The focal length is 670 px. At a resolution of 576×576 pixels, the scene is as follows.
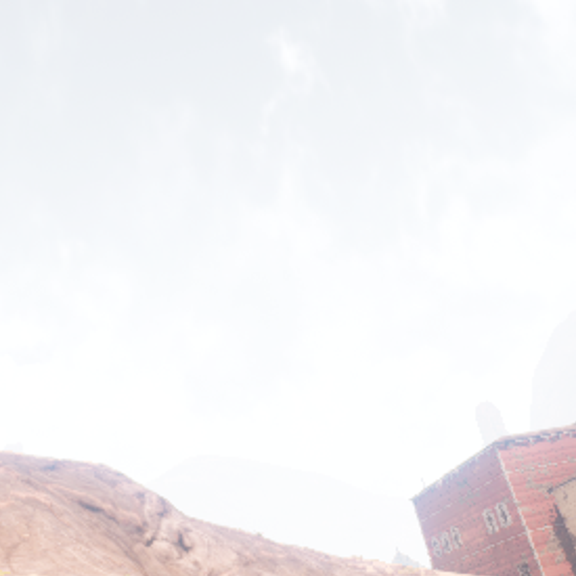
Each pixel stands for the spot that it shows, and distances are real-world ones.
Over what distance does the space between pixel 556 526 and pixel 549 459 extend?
4712 millimetres

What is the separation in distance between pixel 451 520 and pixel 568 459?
11.5 metres

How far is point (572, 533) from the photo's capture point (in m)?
44.7

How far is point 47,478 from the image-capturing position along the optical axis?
24135 mm

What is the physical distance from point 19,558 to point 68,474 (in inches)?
328

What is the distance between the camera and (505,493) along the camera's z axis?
47.9 m

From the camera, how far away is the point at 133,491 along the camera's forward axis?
91.7 ft

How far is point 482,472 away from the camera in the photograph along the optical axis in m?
50.6

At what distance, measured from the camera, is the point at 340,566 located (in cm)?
3254

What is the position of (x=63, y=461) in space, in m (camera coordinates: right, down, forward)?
(-8.87, 6.90, 27.02)

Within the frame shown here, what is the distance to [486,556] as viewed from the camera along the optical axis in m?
51.0

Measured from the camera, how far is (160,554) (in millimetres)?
25671

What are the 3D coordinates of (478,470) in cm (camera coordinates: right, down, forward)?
(1448, 1378, 5109)

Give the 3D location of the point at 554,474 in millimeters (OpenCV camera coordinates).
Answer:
(19234, 13440, 48642)

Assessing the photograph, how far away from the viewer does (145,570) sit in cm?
2331
